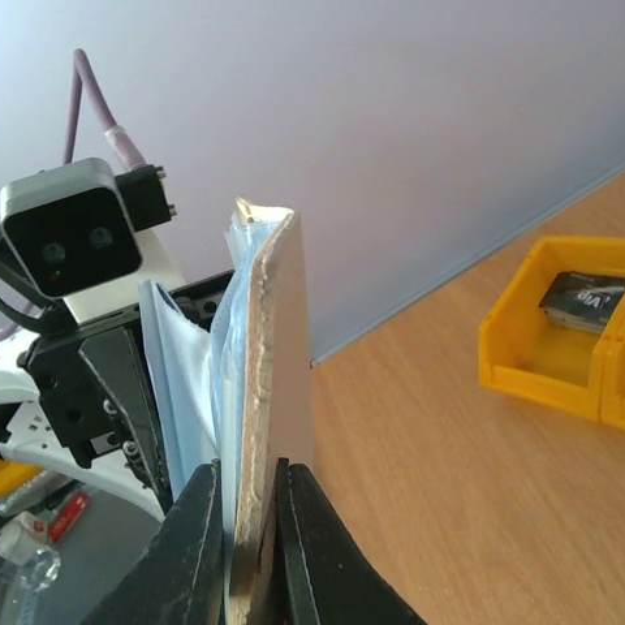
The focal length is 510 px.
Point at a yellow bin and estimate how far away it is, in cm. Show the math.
Position in the image: (546, 363)
Endpoints: (529, 399), (592, 237)
Size in the image = √((592 - 529)² + (399 - 237)²) = 174 px
Physical size ≈ 18.0 cm
Distance from the camera = focal length × physical size / size in the image = 510 × 18.0 / 174 = 52.8 cm
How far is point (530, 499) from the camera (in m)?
0.47
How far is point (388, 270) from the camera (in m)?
0.78
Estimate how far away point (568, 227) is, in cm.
65.5
